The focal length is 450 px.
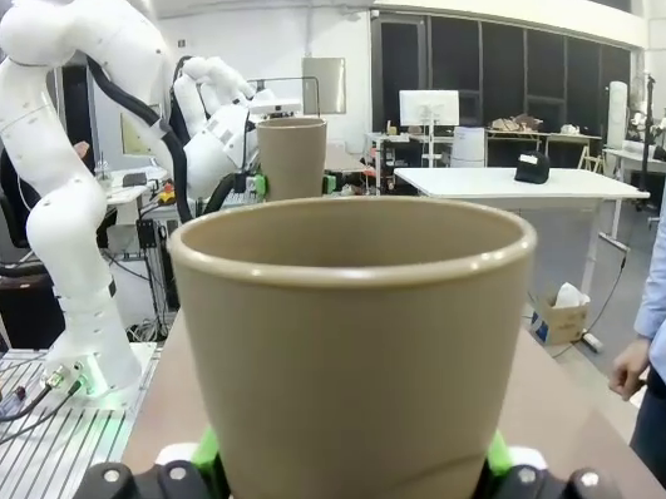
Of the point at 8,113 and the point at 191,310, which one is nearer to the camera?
the point at 191,310

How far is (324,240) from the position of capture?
130 mm

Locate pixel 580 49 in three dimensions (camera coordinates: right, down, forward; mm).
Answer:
(3617, -2945, 5432)

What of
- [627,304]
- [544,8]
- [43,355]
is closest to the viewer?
[43,355]

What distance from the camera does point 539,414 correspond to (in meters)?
0.503

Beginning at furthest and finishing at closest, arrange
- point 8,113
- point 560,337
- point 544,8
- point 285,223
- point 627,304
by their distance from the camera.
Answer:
point 544,8 → point 627,304 → point 560,337 → point 8,113 → point 285,223

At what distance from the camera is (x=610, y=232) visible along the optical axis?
12.485 feet

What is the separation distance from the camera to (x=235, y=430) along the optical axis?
8.2 cm

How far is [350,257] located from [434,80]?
19.835ft

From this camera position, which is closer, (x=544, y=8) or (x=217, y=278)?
(x=217, y=278)

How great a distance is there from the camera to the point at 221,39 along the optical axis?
17.184 ft

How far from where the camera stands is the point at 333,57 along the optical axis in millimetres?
5428

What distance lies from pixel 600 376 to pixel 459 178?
1201mm

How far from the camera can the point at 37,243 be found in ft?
1.962

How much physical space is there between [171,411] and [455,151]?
4.499m

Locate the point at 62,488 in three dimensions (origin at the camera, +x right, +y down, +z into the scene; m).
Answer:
(-0.418, 0.367, 0.534)

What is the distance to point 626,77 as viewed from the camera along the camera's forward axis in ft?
18.276

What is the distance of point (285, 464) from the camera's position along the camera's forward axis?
78 millimetres

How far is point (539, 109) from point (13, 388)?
658.3cm

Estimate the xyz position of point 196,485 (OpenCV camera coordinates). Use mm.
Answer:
(-31, 53, 89)

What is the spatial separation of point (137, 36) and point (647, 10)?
23.589ft

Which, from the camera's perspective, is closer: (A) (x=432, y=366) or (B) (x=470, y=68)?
(A) (x=432, y=366)

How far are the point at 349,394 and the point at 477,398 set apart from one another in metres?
0.026
